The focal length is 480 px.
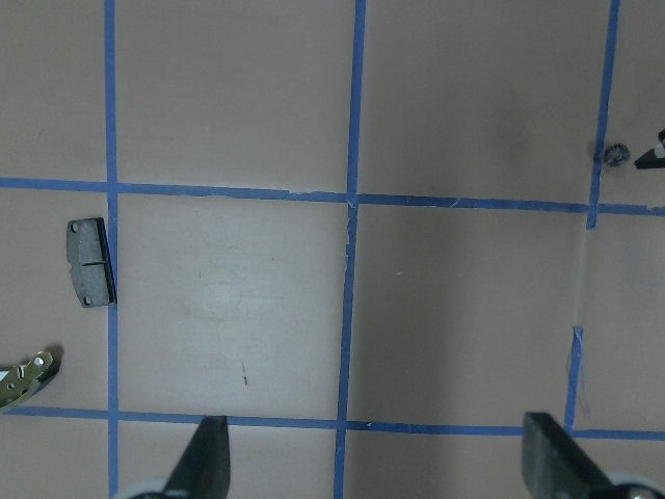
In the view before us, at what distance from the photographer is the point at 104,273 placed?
47.6 cm

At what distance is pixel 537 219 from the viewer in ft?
1.594

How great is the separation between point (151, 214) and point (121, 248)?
4.7 cm

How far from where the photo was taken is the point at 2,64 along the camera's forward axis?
46.3cm

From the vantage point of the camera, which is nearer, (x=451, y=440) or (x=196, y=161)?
(x=196, y=161)

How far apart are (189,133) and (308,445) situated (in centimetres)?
34.5

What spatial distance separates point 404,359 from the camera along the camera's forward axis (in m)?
0.502

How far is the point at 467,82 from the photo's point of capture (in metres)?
0.469

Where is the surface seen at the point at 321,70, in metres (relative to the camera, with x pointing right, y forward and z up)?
(-0.015, 0.466, 0.173)

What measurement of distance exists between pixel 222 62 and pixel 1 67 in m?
0.215

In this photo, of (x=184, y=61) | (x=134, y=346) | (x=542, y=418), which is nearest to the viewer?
(x=542, y=418)

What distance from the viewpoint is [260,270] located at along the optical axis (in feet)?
1.605

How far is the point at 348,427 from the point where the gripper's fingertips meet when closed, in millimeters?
373

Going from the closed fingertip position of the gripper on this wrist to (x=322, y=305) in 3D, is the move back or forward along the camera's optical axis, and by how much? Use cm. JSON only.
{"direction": "forward", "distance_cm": 33.4}

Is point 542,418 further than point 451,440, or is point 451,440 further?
point 451,440

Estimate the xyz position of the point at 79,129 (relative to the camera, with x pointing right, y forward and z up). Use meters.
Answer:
(-0.253, 0.471, 0.117)

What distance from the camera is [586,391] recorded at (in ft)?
1.668

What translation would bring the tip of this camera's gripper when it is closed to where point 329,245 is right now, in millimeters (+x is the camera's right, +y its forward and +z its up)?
(-19, 326, 61)

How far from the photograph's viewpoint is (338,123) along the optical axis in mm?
473

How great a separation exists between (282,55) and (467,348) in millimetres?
349

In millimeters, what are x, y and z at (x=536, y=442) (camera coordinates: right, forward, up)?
(56, 135, -55)

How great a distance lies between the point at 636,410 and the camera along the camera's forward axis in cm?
51.2

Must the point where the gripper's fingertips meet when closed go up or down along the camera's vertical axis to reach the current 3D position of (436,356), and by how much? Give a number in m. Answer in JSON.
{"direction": "down", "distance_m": 0.054}

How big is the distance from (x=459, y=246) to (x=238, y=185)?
0.759 feet

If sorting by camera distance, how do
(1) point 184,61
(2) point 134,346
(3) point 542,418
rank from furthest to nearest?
(2) point 134,346, (1) point 184,61, (3) point 542,418

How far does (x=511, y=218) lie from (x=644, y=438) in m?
0.283

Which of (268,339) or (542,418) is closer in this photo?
(542,418)
